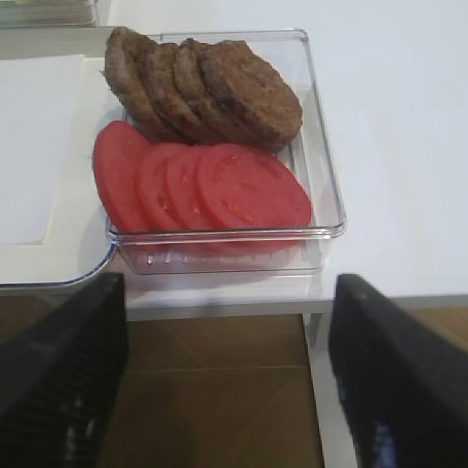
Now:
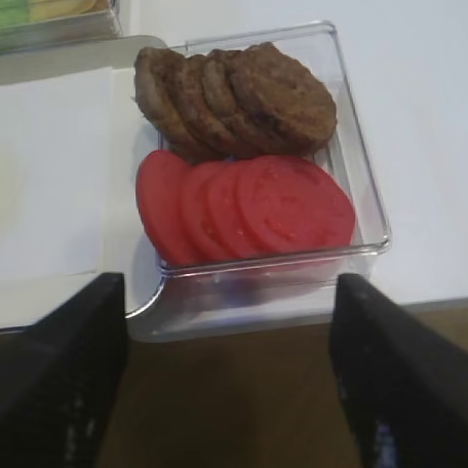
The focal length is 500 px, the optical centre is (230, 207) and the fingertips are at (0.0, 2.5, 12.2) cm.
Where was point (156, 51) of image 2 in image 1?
[130, 33]
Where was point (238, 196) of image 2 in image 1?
[198, 176]
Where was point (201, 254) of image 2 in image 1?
[154, 225]
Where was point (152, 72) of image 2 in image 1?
[124, 49]
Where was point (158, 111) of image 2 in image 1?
[125, 86]
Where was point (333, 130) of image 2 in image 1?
[297, 130]
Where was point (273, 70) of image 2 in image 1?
[244, 66]
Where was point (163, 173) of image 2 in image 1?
[124, 146]
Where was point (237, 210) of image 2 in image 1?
[195, 189]
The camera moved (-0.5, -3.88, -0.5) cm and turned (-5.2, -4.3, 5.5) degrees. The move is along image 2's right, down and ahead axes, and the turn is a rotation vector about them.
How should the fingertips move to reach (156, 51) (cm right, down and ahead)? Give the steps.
Same point in image 1: (130, 33)
Lens distortion: small
With the camera's turn undone = (130, 33) rotated by (5.2, 4.3, -5.5) degrees = (147, -8)
Parallax in y = -8 - 51 = -59 px
Pixels from centre = -8 - 207 = -215 px
Depth = (focal length * move down - pixels from centre * move ahead) / parallax = (500 * (-3.88) - (-215) * (-0.5)) / (-59) = (-1940 - 107.5) / (-59) = -2047.5 / (-59) = 34.7 cm
Right of the camera = (x - centre x) * depth / focal length = (156 - 230) * 34.7 / 500 = -5.1 cm
Down from the camera = (y - centre y) * depth / focal length = (51 - 207) * 34.7 / 500 = -10.8 cm
Offset = (right, down, depth) - fingertips = (-5.1, -10.8, 34.7) - (0.0, 2.5, 12.2) = (-5.1, -13.3, 22.5) cm
Between the fingers? no
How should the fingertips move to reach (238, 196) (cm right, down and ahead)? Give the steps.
Same point in image 1: (198, 176)
Lens distortion: small
With the camera's turn undone = (198, 176) rotated by (5.2, 4.3, -5.5) degrees = (230, 132)
Parallax in y = 132 - 196 = -64 px
Pixels from centre = 132 - 207 = -75 px
Depth = (focal length * move down - pixels from centre * move ahead) / parallax = (500 * (-3.88) - (-75) * (-0.5)) / (-64) = (-1940 - 37.5) / (-64) = -1977.5 / (-64) = 30.9 cm
Right of the camera = (x - centre x) * depth / focal length = (238 - 230) * 30.9 / 500 = 0.5 cm
Down from the camera = (y - centre y) * depth / focal length = (196 - 207) * 30.9 / 500 = -0.7 cm
Offset = (right, down, depth) - fingertips = (0.5, -0.7, 30.9) - (0.0, 2.5, 12.2) = (0.5, -3.2, 18.7) cm
Between the fingers? no
